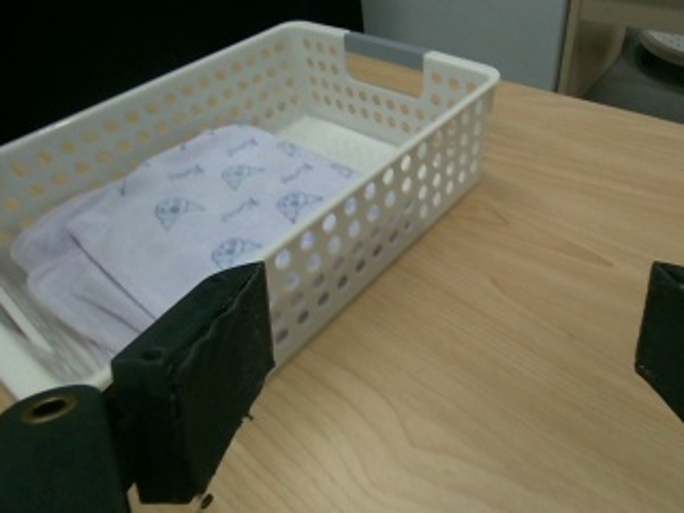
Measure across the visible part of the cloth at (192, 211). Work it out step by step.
Real size ≈ 18.8 cm
Edge pixels: (45, 307), (294, 145)
Size in pixels = √((294 − 45)² + (307 − 145)²) = 297 px
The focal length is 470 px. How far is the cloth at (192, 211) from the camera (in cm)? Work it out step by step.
Distance from the camera = focal length × real size / size in pixels = 470 × 18.8 / 297 = 29.8 cm
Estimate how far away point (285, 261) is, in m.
0.208
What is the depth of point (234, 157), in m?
0.340
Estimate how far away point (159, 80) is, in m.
0.326
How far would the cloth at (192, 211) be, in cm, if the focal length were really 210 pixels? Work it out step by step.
Distance from the camera = focal length × real size / size in pixels = 210 × 18.8 / 297 = 13.3 cm
